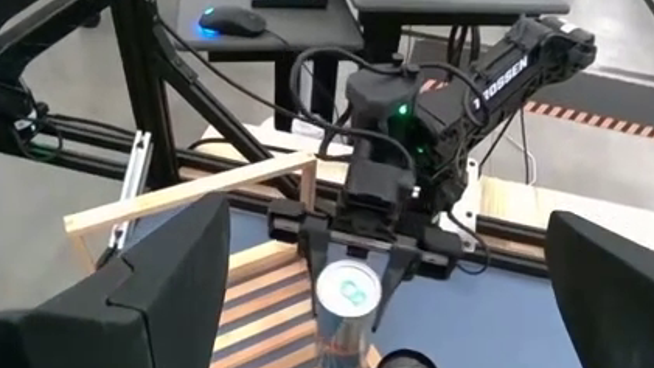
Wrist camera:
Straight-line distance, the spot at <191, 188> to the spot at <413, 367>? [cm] about 27.3 centimetres
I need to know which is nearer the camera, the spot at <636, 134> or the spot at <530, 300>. the spot at <530, 300>
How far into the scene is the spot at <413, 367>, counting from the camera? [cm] about 41.0 centimetres
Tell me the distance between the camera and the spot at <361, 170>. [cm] about 46.6 centimetres
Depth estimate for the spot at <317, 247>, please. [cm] about 47.4 centimetres
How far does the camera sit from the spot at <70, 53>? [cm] about 239.2 centimetres
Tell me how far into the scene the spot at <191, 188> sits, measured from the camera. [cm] about 51.7 centimetres
